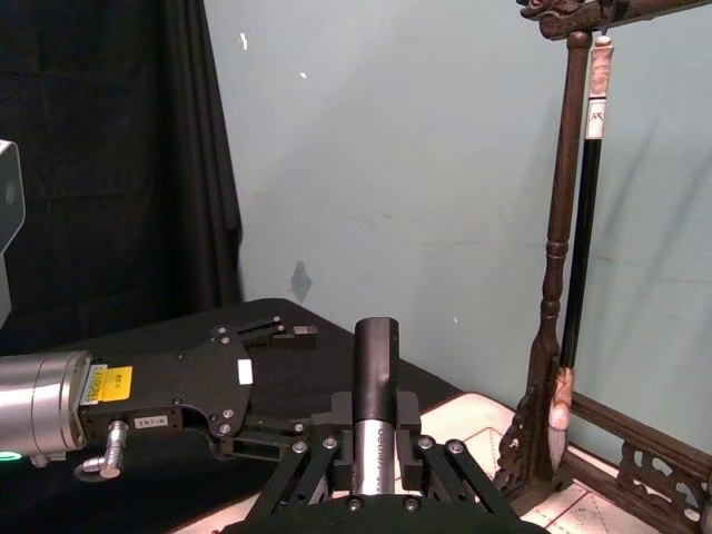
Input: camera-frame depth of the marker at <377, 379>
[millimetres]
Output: 161 millimetres
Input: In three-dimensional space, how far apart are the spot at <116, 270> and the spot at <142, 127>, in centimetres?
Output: 29.2 centimetres
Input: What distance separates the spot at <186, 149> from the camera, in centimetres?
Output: 86.1 centimetres
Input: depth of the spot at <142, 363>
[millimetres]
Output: 277 millimetres
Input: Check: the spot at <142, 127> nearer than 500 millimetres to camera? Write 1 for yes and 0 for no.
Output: 0
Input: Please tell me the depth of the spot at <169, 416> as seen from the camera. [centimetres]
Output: 25.7 centimetres
